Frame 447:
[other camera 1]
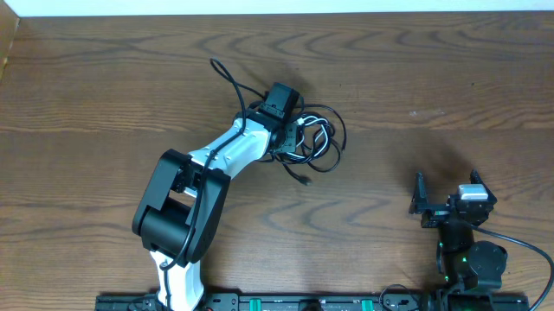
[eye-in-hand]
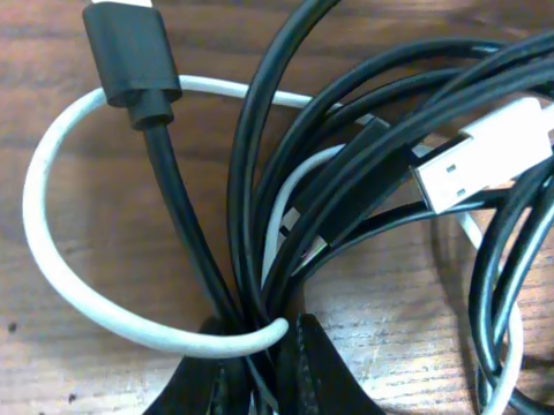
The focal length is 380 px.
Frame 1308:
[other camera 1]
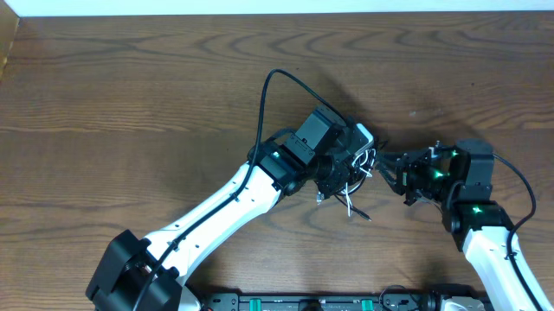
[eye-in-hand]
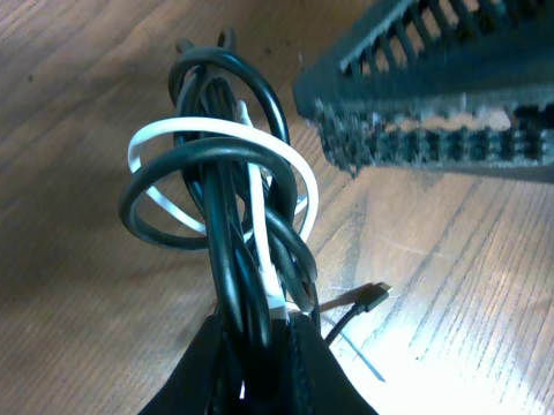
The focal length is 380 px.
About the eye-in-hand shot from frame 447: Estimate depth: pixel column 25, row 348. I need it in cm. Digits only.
9.1

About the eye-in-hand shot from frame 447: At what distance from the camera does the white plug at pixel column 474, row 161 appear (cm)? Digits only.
7.1

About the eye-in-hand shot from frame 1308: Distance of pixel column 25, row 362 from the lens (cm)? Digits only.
20.6

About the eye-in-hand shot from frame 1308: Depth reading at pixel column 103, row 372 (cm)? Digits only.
21.3

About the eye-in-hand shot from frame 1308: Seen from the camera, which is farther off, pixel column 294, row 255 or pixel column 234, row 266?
pixel column 294, row 255

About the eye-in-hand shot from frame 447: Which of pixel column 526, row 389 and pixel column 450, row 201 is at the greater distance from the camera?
pixel column 526, row 389

